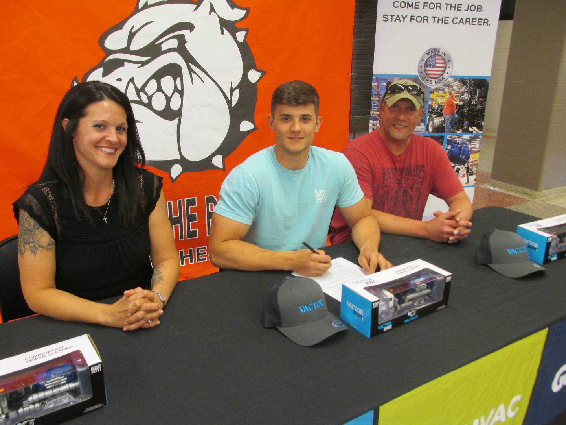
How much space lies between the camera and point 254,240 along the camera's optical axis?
5.37 feet

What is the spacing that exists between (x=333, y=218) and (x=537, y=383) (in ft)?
3.36

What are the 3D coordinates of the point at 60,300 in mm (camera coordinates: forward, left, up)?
(1110, 574, -228)

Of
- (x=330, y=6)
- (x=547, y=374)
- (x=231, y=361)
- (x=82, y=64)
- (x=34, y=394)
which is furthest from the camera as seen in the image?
(x=330, y=6)

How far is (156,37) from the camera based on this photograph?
2.16 metres

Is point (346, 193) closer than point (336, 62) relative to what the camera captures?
Yes

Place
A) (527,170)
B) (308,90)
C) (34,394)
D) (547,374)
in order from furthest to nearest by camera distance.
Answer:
1. (527,170)
2. (308,90)
3. (547,374)
4. (34,394)

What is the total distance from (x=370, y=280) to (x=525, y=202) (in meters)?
3.97

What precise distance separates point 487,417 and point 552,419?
329 mm

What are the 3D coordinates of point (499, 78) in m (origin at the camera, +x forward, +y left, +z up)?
(7.37, -3.72, 2.29)

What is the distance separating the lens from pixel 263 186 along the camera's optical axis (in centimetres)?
153

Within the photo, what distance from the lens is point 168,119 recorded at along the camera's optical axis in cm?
228

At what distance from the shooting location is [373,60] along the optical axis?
2.72m

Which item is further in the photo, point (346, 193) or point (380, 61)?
point (380, 61)

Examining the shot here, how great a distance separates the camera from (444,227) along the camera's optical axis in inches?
60.9

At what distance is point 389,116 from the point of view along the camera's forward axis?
1.91m

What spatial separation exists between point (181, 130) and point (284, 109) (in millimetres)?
961

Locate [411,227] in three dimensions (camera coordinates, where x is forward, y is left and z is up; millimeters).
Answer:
(1656, -495, -57)

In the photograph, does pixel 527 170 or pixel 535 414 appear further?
pixel 527 170

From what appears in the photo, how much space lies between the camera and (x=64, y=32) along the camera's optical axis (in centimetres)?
194

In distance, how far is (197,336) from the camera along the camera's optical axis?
1.02m

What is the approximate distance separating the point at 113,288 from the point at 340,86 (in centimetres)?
185

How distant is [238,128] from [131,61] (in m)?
0.65
